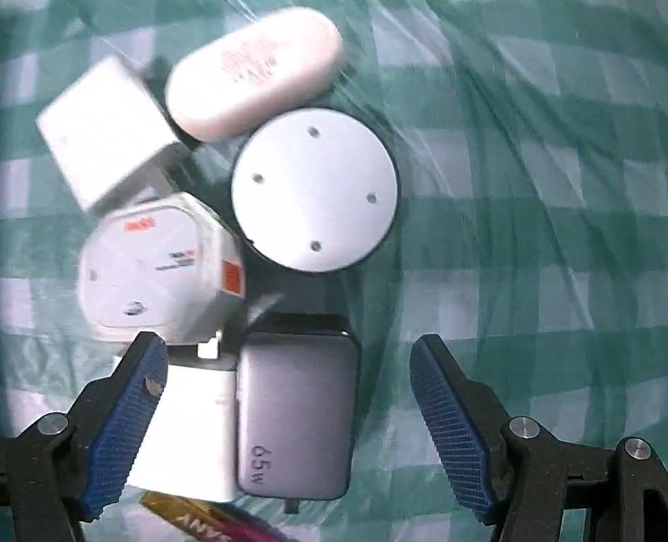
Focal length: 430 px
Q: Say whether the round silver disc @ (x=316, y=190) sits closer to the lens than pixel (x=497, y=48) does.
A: yes
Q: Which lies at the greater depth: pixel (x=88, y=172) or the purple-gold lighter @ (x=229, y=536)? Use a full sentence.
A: Checking pixel (x=88, y=172) against the purple-gold lighter @ (x=229, y=536), the farther from the camera turns out to be the purple-gold lighter @ (x=229, y=536).
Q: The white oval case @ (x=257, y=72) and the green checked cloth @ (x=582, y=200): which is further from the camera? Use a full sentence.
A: Of the white oval case @ (x=257, y=72) and the green checked cloth @ (x=582, y=200), the more distant from the viewpoint is the green checked cloth.
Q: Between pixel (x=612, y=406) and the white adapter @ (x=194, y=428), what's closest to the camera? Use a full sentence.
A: Of pixel (x=612, y=406) and the white adapter @ (x=194, y=428), the shallower in depth is the white adapter @ (x=194, y=428).
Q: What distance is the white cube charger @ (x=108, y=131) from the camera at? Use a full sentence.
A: Measured from the camera, the white cube charger @ (x=108, y=131) is 141 mm away.
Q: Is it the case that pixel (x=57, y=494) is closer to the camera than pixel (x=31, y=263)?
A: yes
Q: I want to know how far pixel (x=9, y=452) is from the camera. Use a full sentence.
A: Pixel (x=9, y=452) appears at a camera distance of 58 mm.
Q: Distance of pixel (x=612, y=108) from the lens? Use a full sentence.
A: The scene depth at pixel (x=612, y=108) is 175 mm.
